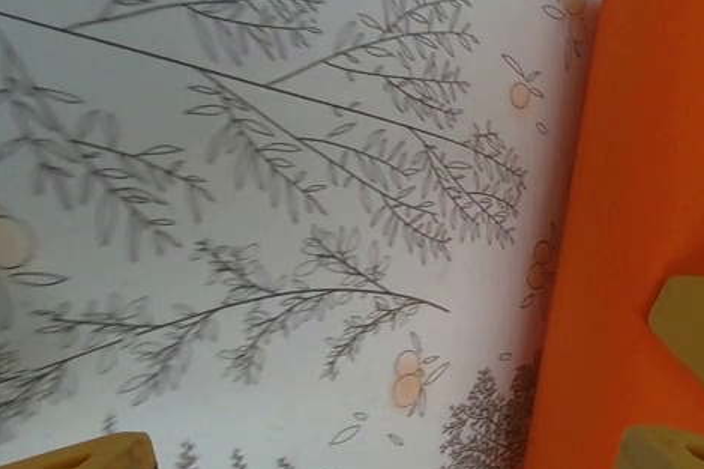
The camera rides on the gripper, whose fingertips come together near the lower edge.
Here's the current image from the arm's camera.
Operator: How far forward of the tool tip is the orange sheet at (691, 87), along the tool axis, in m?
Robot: About 0.086 m.
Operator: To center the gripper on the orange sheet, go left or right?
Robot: Right.
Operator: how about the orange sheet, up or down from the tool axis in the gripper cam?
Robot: Up.
